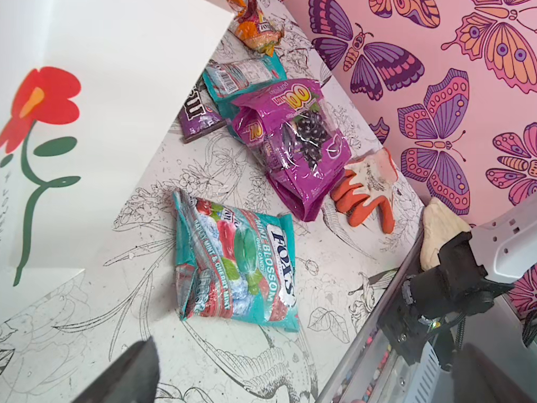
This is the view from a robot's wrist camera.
Query: Up or down, and how much, to bring the fingers in line with the red flower near x=46, y=89 in the wrist camera picture?
A: 0.050 m up
B: 0.050 m down
Result: A
Query: Along the gripper's pointing direction, would the red flower near x=46, y=89 lie beyond a 0.05 m advance?
A: Yes
B: No
Result: A
Query: How far is the purple grape bag near x=283, y=124 beyond where the jaws currently end, along the gripper axis?
A: 0.822 m
B: 0.377 m
Result: B
Query: Is the red flower near x=46, y=89 sitting left or right of the fingertips?
A: left
B: right
Result: A
